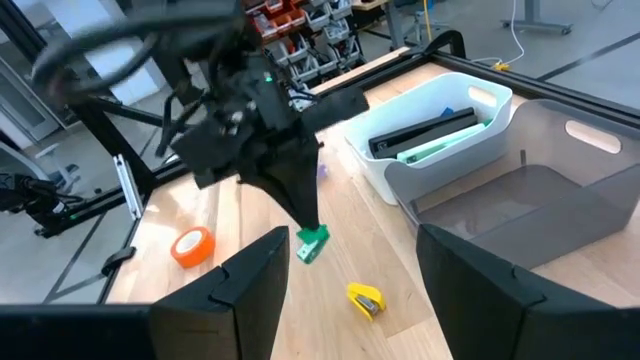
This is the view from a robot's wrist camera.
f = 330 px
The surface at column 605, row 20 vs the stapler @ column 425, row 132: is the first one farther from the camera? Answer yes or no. yes
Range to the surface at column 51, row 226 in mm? roughly 749 mm
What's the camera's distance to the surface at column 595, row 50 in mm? roughly 2148 mm
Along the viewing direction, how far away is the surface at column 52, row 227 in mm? roughly 750 mm
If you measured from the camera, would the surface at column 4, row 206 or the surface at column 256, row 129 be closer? the surface at column 256, row 129
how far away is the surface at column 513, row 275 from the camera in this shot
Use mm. roughly 69 mm
